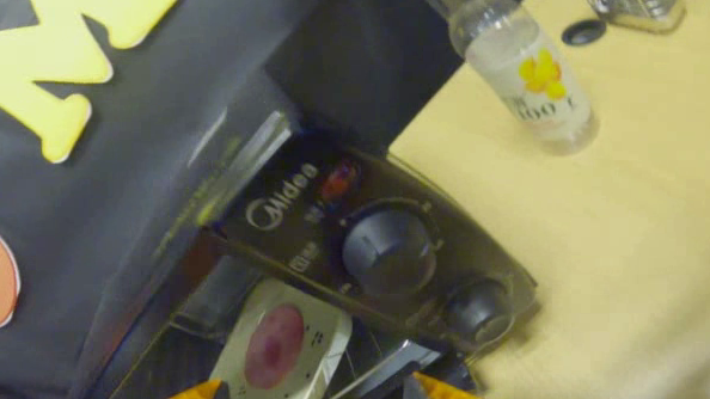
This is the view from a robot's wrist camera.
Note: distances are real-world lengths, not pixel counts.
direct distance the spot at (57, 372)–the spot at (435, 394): 92.6 centimetres.
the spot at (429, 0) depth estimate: 21.9 centimetres.
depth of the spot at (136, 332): 13.8 centimetres.
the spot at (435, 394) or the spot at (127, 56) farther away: The spot at (127, 56).
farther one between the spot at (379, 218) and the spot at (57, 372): The spot at (57, 372).
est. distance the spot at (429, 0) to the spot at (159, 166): 45.6 centimetres.
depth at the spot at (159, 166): 51.2 centimetres.
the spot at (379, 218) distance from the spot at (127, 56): 50.7 centimetres.
